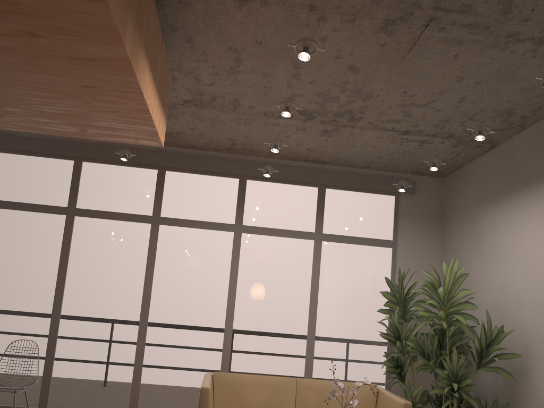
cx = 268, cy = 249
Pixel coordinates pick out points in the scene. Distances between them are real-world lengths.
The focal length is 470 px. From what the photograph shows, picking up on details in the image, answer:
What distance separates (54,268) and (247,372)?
263cm

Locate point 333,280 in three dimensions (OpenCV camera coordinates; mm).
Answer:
(814, 393, 5896)

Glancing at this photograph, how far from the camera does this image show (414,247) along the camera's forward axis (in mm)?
6053

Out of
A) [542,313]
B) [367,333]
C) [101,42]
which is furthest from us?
[367,333]

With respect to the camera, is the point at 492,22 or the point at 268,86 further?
the point at 268,86

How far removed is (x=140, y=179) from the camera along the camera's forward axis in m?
5.83

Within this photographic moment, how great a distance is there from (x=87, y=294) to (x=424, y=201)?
439cm

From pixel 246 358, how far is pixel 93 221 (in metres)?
2.49

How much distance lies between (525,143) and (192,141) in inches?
142

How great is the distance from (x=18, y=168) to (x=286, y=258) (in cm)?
346

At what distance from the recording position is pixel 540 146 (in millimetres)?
4285

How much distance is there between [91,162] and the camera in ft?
19.0

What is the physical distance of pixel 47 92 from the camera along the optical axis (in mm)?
2801

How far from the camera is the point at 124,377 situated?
552 cm

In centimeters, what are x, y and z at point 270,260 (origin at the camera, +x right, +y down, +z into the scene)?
(2, 14, 585)

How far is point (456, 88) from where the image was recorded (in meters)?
3.88

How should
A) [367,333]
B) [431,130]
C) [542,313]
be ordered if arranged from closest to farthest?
1. [542,313]
2. [431,130]
3. [367,333]

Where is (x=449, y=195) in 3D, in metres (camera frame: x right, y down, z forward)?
(2.32, -0.70, 6.02)

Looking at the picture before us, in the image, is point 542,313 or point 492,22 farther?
point 542,313

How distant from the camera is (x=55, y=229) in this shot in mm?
5661

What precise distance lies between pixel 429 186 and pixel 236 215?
2.57 m

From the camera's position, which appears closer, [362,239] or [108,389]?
[108,389]

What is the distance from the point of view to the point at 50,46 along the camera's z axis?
2.27m
